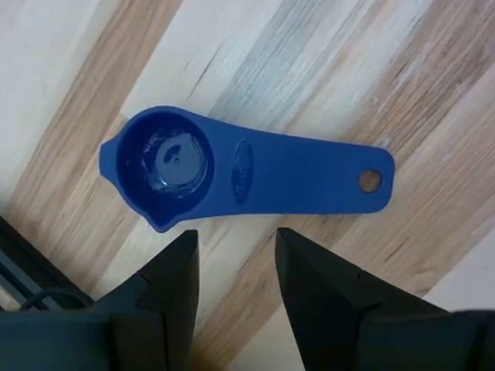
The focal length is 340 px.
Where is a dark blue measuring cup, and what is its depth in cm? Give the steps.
Position in the image: (193, 167)
Opposite edges: (102, 174), (382, 148)
Size in pixels = √((382 − 102)² + (174 − 148)²) = 281 px
Physical size ≈ 12.9 cm
Depth = focal length × physical size / size in pixels = 340 × 12.9 / 281 = 15.6 cm
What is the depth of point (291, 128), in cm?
16.2
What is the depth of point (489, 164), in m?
0.140
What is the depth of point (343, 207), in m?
0.149
